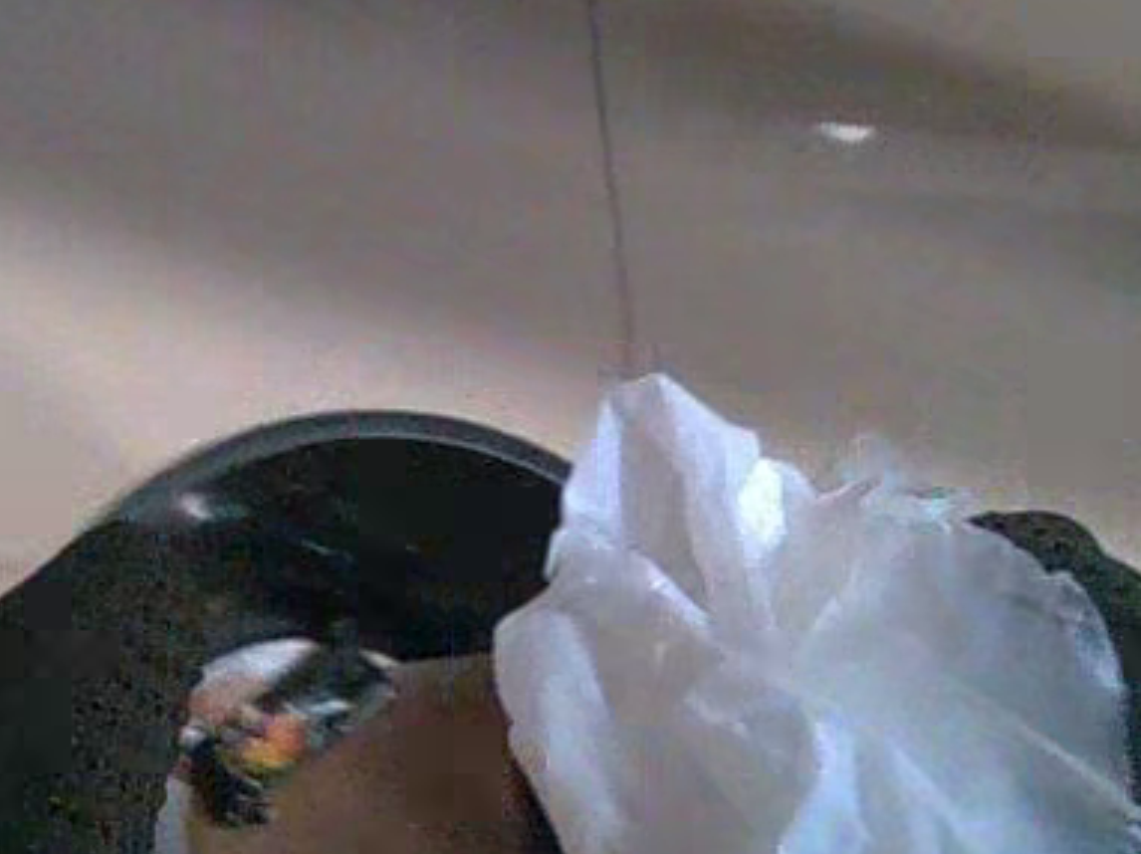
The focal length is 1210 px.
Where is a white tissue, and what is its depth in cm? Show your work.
Location: (822, 724)
Edge pixels: (537, 787), (1131, 802)
Span in the image = sqrt((1131 - 537)**2 + (802 - 787)**2) = 594 px
Physical span ~ 4.0 cm
Depth = focal length * physical span / span in the image = 1210 * 4.0 / 594 = 8.1 cm
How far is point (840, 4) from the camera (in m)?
0.829
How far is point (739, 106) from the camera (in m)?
0.793
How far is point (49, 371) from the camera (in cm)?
62.3
